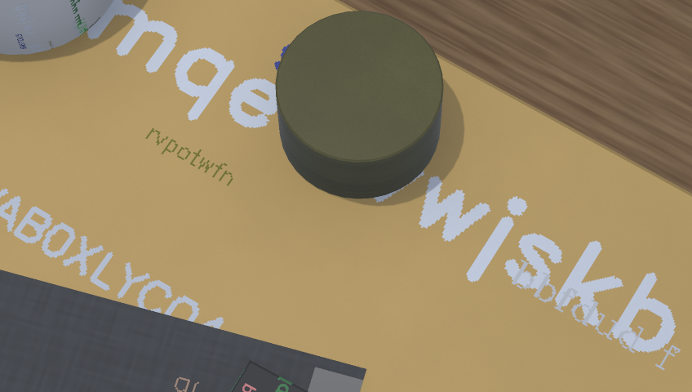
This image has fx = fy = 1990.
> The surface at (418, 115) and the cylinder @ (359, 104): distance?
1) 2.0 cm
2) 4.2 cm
1
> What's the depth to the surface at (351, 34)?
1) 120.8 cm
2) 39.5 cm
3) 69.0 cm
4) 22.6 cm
3
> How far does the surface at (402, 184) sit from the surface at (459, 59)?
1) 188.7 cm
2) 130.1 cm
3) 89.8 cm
3
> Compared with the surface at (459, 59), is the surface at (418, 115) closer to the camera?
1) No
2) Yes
2
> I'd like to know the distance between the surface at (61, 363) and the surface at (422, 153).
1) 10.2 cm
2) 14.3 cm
2
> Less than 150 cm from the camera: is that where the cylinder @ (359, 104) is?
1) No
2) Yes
2
